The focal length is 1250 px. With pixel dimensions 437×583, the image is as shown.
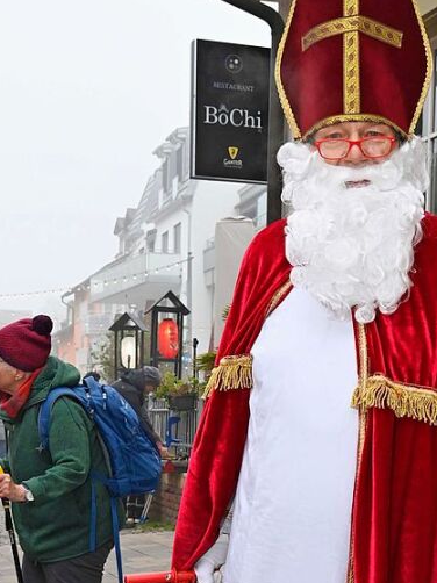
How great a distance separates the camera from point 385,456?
2508 millimetres

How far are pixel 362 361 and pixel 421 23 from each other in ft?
2.67

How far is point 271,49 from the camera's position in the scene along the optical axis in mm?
10682

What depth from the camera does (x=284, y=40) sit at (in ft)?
9.63

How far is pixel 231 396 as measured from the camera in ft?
9.14

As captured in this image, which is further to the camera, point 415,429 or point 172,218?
point 172,218

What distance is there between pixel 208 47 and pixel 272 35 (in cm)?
63

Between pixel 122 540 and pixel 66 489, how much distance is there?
8.22 m

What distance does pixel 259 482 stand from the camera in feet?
8.71

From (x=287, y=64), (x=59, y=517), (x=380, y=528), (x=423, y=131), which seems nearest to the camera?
(x=380, y=528)

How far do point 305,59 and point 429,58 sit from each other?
0.96 ft

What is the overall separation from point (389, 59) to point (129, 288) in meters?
52.5

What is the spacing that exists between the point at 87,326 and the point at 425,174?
6652cm

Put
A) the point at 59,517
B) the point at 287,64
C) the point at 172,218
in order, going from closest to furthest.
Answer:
the point at 287,64 → the point at 59,517 → the point at 172,218

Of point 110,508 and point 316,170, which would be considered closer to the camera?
point 316,170

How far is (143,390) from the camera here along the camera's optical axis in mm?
13292

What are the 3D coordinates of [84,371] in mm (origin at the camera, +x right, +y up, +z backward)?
(-6923, -4116, -64919)

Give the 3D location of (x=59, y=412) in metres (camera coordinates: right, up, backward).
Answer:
(-0.61, -0.46, -4.80)

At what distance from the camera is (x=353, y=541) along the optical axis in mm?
2516

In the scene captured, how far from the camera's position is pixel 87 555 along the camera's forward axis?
15.9 ft

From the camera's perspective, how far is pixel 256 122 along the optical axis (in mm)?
10569

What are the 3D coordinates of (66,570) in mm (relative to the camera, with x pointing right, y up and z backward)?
(-590, -1082, -4814)

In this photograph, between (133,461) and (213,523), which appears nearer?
(213,523)
